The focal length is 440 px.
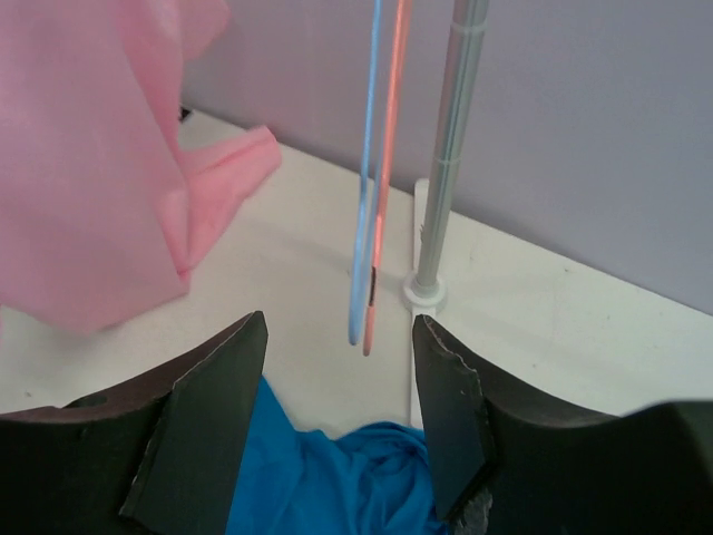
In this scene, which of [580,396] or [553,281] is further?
[553,281]

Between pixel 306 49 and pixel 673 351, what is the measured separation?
61.4 cm

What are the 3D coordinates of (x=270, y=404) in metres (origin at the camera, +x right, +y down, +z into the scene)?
(-0.095, 0.143, 0.479)

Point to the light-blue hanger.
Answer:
(364, 201)

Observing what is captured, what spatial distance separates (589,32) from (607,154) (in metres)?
0.138

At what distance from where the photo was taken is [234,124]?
0.760m

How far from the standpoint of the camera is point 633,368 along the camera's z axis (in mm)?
536

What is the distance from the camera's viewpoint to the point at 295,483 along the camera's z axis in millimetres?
409

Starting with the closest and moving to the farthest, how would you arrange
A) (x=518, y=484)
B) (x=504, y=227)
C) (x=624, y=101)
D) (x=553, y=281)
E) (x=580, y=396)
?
(x=518, y=484), (x=624, y=101), (x=580, y=396), (x=553, y=281), (x=504, y=227)

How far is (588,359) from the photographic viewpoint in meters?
0.541

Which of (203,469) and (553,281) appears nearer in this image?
(203,469)

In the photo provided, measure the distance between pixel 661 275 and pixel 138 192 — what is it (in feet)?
2.161

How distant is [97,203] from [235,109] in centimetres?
38.6

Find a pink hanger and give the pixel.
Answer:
(389,167)

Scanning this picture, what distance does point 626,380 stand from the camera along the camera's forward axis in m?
0.528

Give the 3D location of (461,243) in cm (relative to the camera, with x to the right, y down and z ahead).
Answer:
(15.1, -4.4, 62.7)

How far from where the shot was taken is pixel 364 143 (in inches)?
25.20

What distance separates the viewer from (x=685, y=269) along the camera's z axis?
54.6 cm

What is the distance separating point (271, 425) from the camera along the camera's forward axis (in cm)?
45.4
